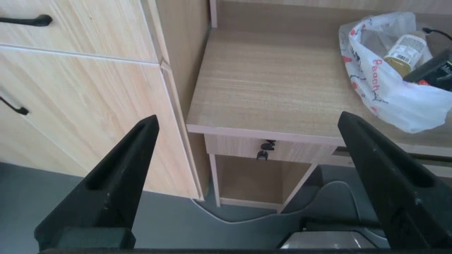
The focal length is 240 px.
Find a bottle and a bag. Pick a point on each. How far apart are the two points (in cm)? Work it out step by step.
Bottle: pixel (402, 57), depth ≈ 49.3 cm
Bag: pixel (412, 105), depth ≈ 40.9 cm
Difference across the image ≈ 12.2 cm
Depth difference = 49.3 - 40.9 = 8.4 cm
Straight-line distance = √(difference across the image² + depth difference²) = √(12.2² + 8.4²) = 14.8 cm
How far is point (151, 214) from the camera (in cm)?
107.0
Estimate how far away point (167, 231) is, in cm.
103.1
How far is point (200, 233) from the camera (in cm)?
102.4
